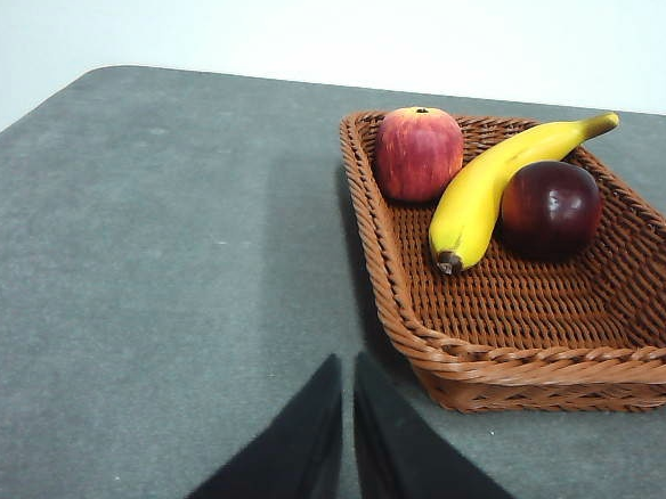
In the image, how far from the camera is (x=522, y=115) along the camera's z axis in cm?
66.4

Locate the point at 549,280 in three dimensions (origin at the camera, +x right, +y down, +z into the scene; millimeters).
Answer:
(144, 21, 343)

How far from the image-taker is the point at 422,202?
0.398 meters

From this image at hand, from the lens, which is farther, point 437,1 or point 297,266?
point 437,1

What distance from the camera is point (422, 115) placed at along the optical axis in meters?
0.384

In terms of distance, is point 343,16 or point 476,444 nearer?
point 476,444

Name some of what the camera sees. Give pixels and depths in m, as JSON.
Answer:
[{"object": "banana", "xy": [494, 188], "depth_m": 0.361}, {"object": "dark maroon round fruit", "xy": [551, 206], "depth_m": 0.328}, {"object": "wicker basket", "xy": [522, 335], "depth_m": 0.298}, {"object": "red apple", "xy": [419, 154], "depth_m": 0.374}]

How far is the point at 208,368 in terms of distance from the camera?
0.884 ft

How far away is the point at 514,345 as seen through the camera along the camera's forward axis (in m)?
0.291

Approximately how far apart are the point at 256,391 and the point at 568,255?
224 mm

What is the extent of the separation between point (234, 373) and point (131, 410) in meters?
0.050

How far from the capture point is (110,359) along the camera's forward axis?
0.884 ft

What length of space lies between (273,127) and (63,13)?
0.319m

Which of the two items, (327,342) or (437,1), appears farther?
(437,1)

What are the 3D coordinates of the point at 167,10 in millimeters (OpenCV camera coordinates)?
(-204, -295, 646)

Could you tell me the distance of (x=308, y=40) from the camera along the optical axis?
26.38 inches

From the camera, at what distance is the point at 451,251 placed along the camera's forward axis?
1.009 feet

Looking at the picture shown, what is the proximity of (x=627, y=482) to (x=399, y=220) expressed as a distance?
21.9cm
